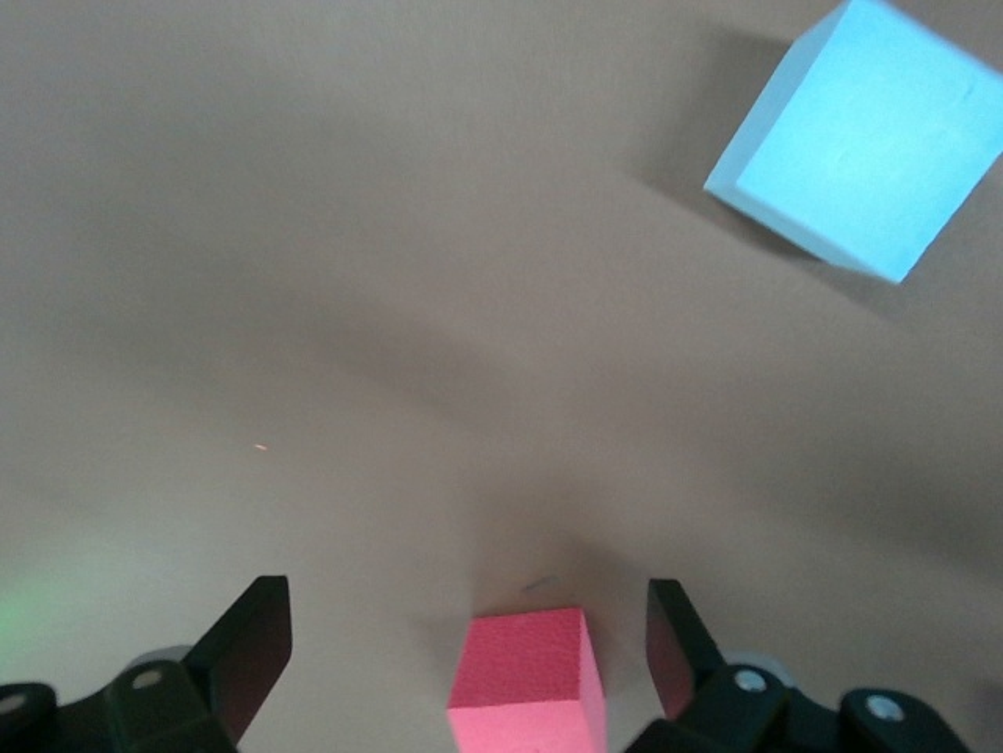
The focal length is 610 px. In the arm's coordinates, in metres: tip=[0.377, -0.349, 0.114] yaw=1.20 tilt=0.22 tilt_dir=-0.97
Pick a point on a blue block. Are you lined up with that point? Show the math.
Blue block: at (872, 132)
Where the gripper would land: (517, 445)
Offset right in the picture ~ 0.111 m
Offset up in the picture ~ 0.125 m
Picture right, in the arm's axes = (cos(yaw), sin(yaw)) = (cos(1.20), sin(1.20)) = (0.362, 0.932)
Picture up, in the arm's axes = (-sin(yaw), cos(yaw)) = (-0.932, 0.362)
Move = offset right * picture right + offset up * picture up = 0.111 * (0.362, 0.932) + 0.125 * (-0.932, 0.362) = (-0.076, 0.149) m
Goal = tip + move = (0.377, -0.349) + (-0.076, 0.149) = (0.301, -0.200) m
Length of the move = sqrt((-0.076)**2 + 0.149**2) = 0.167 m
Lined up (within 0.02 m)? 0.167 >= 0.02, so no
